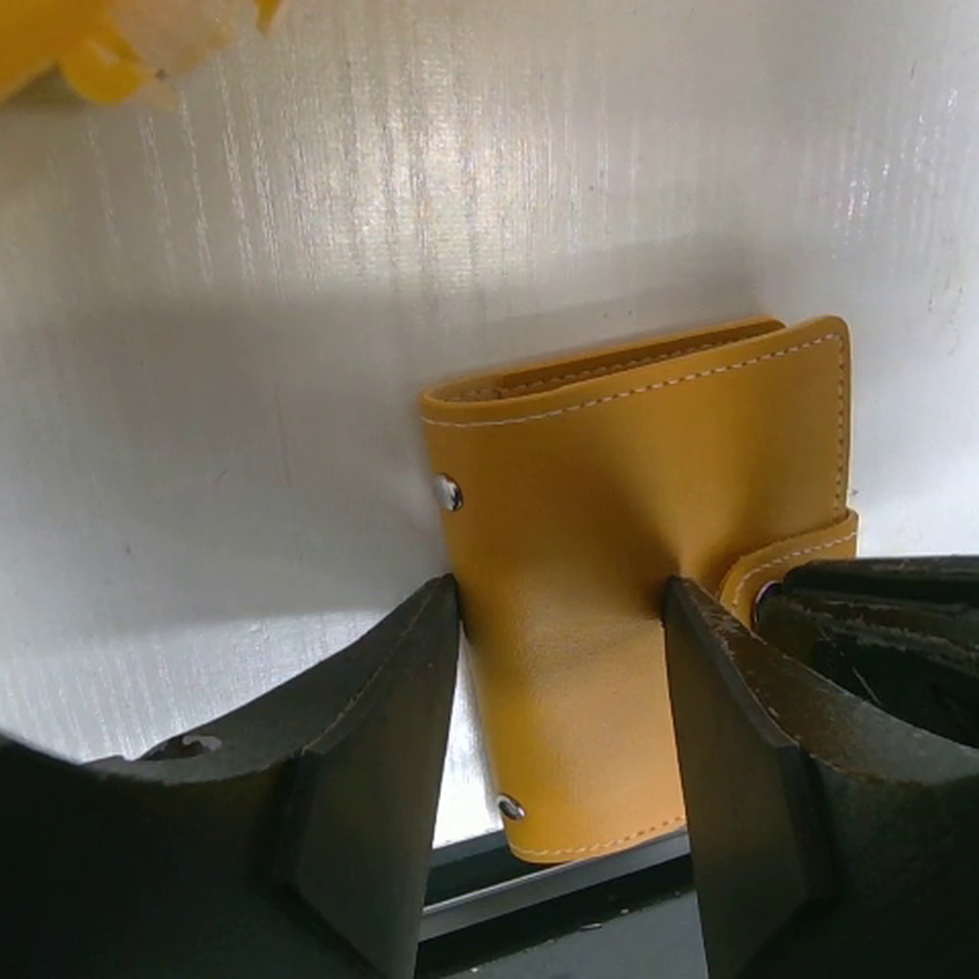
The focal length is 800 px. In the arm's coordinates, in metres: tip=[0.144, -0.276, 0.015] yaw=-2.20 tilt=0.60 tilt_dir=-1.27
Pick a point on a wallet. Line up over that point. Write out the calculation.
Wallet: at (600, 474)
Going straight down, the gripper lands at: (560, 594)
Offset right in the image ≈ 0.005 m
Offset up in the image ≈ 0.026 m
Image right, in the arm's axes = (cos(yaw), sin(yaw)) = (cos(-2.20), sin(-2.20)) = (-0.589, -0.808)
Image up, in the arm's axes = (-sin(yaw), cos(yaw)) = (0.808, -0.589)
Move = offset right * image right + offset up * image up = 0.005 * (-0.589, -0.808) + 0.026 * (0.808, -0.589) = (0.018, -0.019) m
Target = tip + move = (0.144, -0.276) + (0.018, -0.019) = (0.162, -0.295) m
Distance to move = sqrt(0.018^2 + (-0.019)^2) = 0.026 m
Lined up before the move (within 0.02 m)? 0.026 >= 0.02, so no
